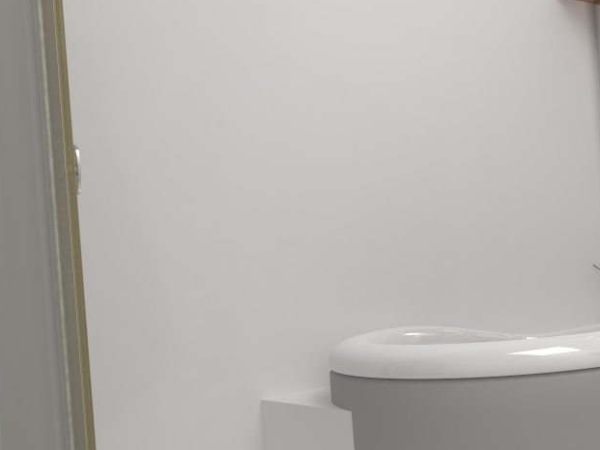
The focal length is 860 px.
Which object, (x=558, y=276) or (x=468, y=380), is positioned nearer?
(x=468, y=380)

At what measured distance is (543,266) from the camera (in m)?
3.34

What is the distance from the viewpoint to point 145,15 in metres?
2.49

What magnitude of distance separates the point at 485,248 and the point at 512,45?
0.83 metres

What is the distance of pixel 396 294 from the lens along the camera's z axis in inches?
114

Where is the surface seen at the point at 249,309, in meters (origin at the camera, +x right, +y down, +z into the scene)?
(-0.15, 0.25, 2.59)

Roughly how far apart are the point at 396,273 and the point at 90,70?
3.92 feet

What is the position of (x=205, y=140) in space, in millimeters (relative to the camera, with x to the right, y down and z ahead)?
(-276, -248, 2555)

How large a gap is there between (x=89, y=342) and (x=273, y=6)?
118 centimetres

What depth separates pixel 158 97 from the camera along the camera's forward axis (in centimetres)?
249

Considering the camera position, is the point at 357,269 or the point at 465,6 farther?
the point at 465,6

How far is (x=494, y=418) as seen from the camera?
1.93 meters

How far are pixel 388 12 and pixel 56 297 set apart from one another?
160 cm

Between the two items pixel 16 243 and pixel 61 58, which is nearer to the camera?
pixel 61 58

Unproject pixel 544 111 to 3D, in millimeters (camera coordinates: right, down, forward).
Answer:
(995, -463, 3431)

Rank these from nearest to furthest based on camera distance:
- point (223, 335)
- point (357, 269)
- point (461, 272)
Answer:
point (223, 335) → point (357, 269) → point (461, 272)

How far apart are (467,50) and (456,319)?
1013 mm

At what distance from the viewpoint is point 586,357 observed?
1.92 m

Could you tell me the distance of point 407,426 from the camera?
2033mm

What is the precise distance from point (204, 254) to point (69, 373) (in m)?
0.63

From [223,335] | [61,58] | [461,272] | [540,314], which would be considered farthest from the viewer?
[540,314]

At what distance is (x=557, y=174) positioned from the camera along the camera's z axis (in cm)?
344

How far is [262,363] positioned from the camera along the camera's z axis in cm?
259
